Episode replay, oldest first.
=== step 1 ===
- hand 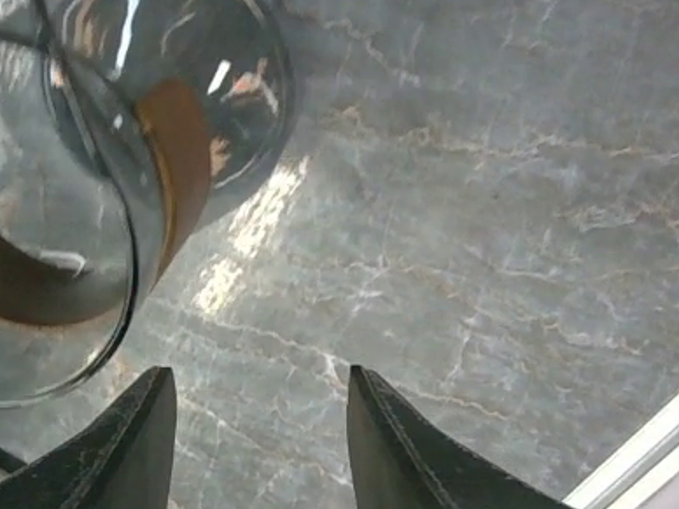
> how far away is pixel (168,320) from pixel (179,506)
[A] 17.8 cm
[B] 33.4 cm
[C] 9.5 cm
C
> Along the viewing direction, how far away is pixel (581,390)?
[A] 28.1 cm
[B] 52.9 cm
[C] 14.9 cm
A
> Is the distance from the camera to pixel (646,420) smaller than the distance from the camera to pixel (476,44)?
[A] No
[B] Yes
A
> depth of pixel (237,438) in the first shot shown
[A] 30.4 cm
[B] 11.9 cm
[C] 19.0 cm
A
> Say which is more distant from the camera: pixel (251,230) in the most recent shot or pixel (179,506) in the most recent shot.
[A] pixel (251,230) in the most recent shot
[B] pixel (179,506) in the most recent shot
B
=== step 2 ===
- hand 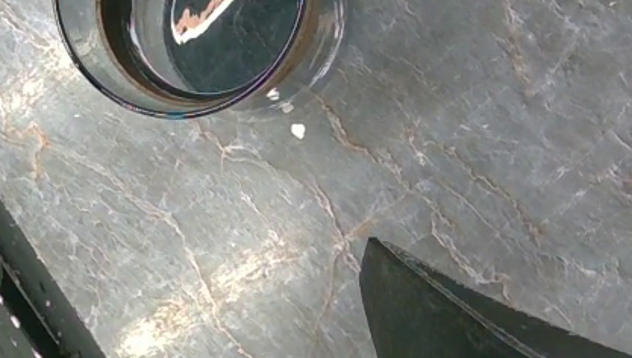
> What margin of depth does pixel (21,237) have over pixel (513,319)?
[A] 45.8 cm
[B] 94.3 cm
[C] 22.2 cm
C
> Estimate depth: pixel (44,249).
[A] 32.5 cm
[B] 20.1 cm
A
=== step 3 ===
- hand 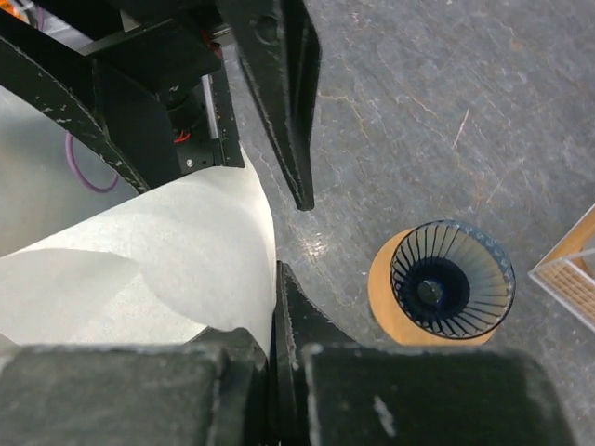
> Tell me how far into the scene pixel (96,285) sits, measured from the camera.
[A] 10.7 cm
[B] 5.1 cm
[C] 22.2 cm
A
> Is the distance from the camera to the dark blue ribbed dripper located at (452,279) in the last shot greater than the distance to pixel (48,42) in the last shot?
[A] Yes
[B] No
A
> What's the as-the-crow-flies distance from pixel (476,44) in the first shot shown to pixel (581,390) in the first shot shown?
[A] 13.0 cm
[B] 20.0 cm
A
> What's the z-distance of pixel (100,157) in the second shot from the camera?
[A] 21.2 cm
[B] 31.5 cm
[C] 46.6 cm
B
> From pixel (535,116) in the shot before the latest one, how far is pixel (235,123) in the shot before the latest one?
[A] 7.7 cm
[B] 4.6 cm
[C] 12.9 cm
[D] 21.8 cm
C
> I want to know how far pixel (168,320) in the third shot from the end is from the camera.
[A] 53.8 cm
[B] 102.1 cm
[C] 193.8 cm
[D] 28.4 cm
D
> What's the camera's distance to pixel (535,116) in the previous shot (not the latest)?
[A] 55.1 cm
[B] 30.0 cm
B
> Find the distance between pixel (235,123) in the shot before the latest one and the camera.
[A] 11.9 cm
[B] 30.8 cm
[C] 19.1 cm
B
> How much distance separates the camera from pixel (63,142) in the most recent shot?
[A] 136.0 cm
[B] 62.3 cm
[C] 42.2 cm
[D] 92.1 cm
B
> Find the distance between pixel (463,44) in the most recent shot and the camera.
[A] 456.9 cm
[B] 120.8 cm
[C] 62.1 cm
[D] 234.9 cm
C
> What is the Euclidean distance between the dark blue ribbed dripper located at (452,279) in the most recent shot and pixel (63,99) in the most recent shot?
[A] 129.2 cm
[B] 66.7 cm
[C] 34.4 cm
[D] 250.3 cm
C
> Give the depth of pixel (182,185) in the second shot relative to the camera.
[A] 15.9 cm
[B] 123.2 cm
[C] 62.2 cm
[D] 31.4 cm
D
